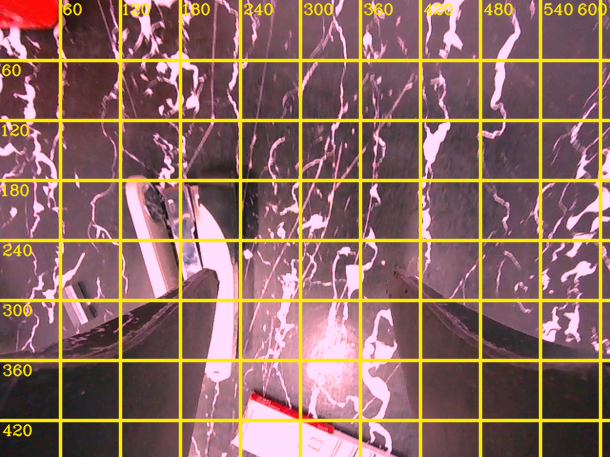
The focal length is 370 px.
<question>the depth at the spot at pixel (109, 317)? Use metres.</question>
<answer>0.292 meters</answer>
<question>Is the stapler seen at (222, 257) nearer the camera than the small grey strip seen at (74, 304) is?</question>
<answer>yes</answer>
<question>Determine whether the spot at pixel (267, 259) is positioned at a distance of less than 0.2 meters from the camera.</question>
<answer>no</answer>
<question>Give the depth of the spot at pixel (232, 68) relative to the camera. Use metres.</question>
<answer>0.265 meters</answer>
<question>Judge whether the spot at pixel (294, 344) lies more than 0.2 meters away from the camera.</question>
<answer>yes</answer>
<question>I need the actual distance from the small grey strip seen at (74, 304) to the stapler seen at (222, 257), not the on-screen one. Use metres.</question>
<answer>0.137 meters</answer>
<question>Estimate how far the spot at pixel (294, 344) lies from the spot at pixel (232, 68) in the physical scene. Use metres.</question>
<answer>0.207 meters</answer>
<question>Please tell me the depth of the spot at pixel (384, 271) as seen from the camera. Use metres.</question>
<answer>0.271 meters</answer>
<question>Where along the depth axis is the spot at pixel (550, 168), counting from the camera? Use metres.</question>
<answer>0.255 meters</answer>
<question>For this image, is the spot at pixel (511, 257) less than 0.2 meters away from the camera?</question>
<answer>no</answer>
